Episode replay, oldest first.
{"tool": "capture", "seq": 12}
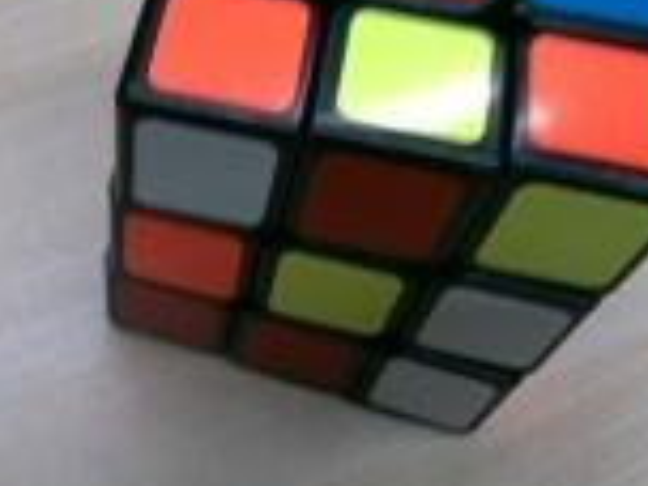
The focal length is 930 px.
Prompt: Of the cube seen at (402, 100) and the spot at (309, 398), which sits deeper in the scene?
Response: the spot at (309, 398)

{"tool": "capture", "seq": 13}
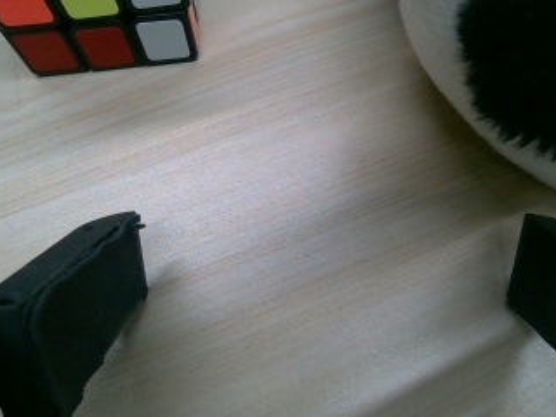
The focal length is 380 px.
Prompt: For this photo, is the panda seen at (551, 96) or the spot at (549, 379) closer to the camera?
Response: the panda seen at (551, 96)

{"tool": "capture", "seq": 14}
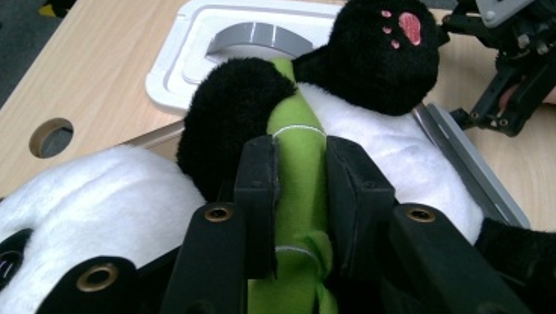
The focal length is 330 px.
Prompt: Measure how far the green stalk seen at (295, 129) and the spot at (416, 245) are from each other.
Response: 0.064 metres

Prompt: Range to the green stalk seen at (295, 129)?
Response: 0.117 metres

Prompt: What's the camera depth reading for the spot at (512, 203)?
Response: 0.170 metres

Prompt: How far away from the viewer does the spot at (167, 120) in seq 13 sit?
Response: 0.122 metres

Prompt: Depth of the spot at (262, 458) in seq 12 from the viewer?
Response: 0.131 metres

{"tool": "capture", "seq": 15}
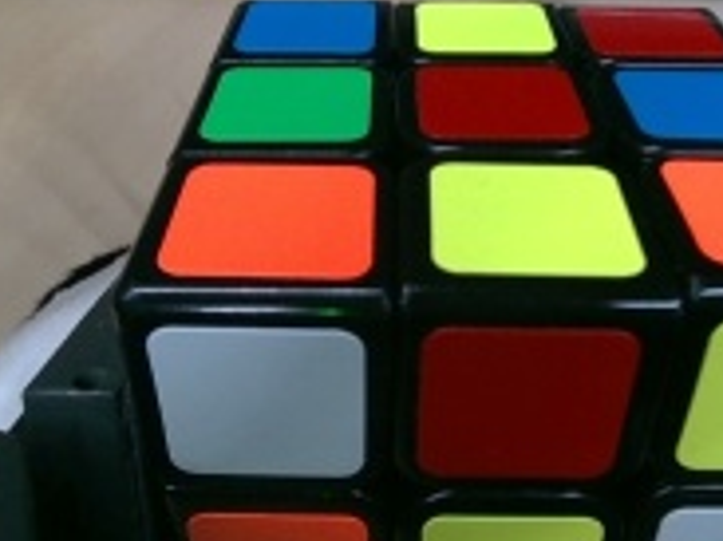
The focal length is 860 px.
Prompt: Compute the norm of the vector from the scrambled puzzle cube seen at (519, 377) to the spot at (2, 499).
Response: 0.040 metres

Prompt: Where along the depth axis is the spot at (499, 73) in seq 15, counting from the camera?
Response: 0.077 metres

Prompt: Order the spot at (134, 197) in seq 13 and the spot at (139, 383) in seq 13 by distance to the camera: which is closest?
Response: the spot at (139, 383) in seq 13

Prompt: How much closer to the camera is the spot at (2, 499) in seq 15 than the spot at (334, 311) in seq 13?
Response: 0.028 metres

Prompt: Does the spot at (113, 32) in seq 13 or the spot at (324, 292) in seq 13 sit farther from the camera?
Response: the spot at (113, 32) in seq 13

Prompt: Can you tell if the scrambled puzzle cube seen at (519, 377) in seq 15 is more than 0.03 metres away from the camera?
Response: yes

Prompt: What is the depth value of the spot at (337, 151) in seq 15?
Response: 0.069 metres

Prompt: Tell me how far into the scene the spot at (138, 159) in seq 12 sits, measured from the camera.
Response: 0.096 metres

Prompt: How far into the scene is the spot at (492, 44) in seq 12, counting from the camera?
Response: 0.098 metres

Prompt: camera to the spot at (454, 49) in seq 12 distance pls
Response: 0.097 metres

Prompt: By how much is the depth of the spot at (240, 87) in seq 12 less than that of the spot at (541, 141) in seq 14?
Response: 0.211 metres

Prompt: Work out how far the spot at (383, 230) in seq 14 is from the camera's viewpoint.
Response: 0.077 metres

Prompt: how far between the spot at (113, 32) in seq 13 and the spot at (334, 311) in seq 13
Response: 0.107 metres

